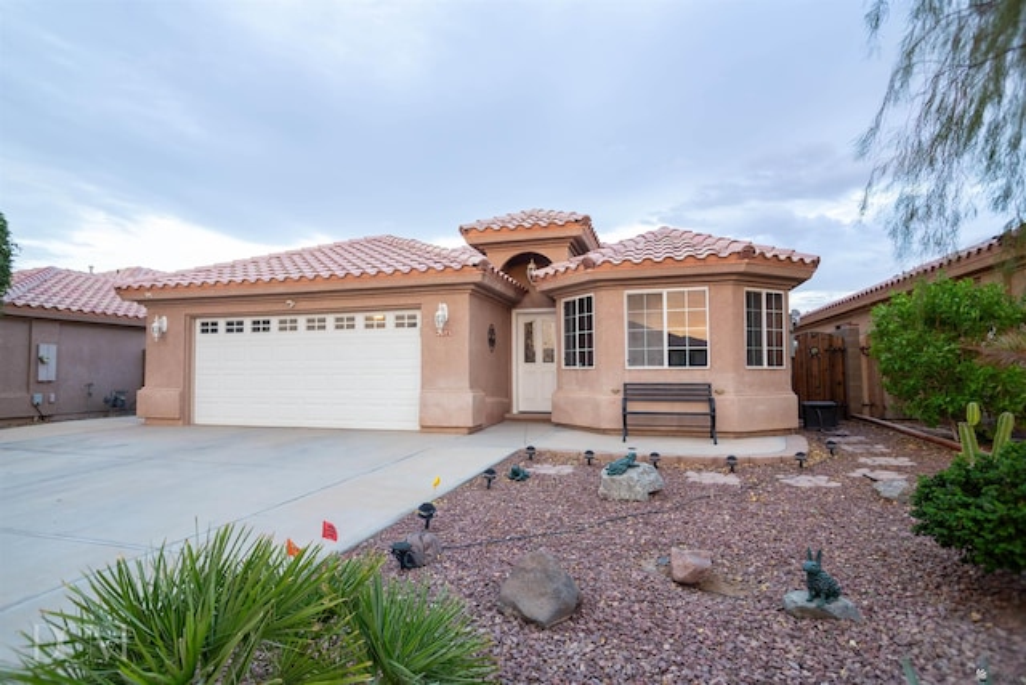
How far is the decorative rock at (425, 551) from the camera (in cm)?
411.3
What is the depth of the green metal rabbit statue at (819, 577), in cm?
308.6
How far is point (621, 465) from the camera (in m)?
5.961
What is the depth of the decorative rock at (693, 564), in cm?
361.7
